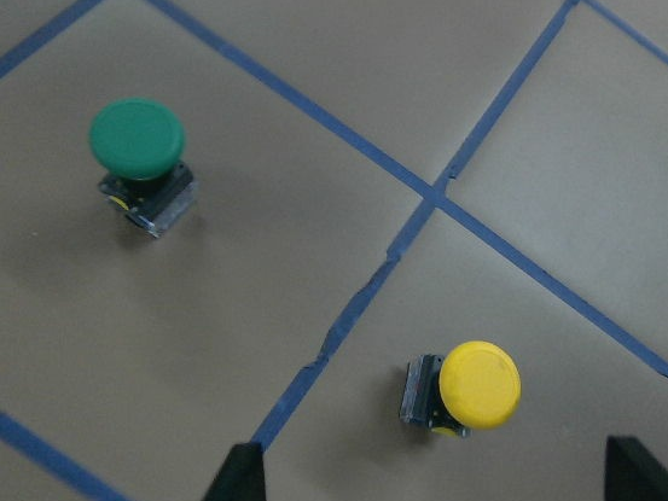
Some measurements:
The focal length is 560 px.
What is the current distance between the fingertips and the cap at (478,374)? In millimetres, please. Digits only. 90
